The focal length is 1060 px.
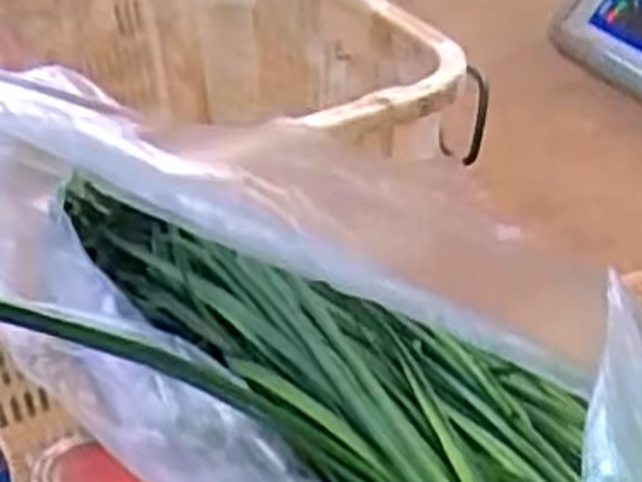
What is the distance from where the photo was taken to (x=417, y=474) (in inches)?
20.72

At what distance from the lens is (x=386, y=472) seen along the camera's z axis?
0.53 m

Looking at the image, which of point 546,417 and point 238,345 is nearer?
point 546,417

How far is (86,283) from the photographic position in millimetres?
639

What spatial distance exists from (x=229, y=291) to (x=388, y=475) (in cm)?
19.8

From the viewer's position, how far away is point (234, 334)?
644 mm

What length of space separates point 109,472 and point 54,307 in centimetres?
11.9

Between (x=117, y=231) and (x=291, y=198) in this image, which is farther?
(x=117, y=231)

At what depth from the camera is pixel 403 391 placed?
1.854ft

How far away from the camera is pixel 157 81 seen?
1291 mm

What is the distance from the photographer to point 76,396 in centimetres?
58.7

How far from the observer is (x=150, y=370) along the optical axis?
582mm

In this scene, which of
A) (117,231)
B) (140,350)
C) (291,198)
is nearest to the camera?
(291,198)

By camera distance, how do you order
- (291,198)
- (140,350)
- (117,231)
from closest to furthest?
1. (291,198)
2. (140,350)
3. (117,231)

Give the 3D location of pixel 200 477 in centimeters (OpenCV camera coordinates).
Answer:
(-6.1, 12.0, 53.8)

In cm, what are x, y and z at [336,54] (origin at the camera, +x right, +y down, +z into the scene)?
(1.7, -18.7, 108.5)

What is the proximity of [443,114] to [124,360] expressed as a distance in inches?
14.51

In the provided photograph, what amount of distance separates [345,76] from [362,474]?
26.42 inches

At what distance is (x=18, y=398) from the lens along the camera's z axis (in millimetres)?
830

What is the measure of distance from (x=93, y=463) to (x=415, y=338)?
0.705 feet

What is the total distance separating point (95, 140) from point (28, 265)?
11.6cm

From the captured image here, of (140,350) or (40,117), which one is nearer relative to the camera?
(40,117)

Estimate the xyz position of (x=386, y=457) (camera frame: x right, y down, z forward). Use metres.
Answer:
(0.033, 0.110, 0.534)
